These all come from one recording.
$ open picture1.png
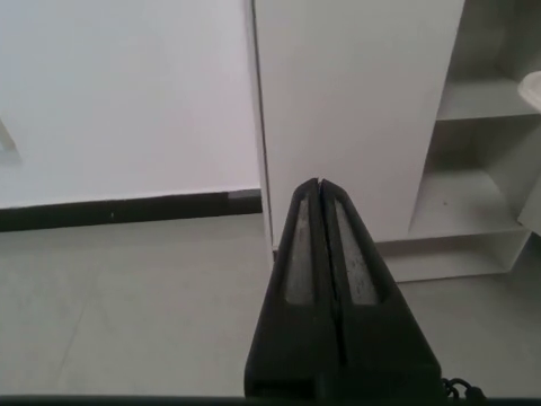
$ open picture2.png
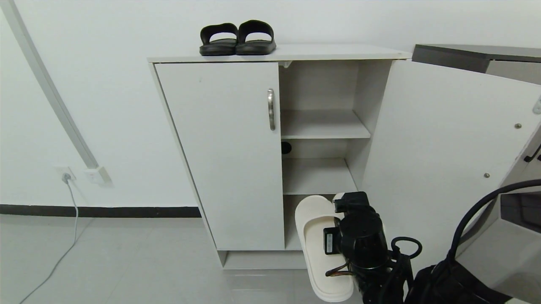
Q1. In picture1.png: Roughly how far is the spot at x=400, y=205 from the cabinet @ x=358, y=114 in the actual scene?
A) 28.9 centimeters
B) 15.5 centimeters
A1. B

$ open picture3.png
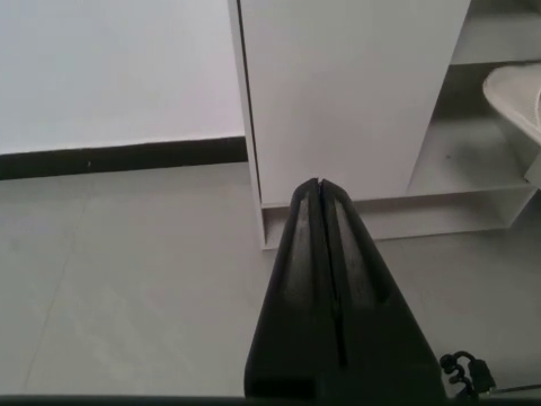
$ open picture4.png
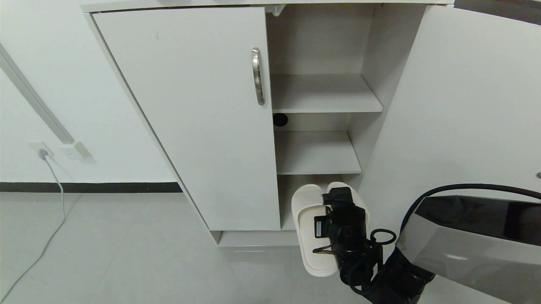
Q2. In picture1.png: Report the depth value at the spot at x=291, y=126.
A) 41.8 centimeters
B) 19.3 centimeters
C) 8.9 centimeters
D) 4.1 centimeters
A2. A

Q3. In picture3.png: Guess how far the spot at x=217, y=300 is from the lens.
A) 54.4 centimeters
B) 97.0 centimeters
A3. A

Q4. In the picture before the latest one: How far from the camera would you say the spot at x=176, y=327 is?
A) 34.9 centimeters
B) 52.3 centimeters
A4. B

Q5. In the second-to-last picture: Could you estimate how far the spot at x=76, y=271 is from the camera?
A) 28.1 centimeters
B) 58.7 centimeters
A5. B

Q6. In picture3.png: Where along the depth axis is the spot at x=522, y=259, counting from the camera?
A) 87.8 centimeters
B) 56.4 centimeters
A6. B

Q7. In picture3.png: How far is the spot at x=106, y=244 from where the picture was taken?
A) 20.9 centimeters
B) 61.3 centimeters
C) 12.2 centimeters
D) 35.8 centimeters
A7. B

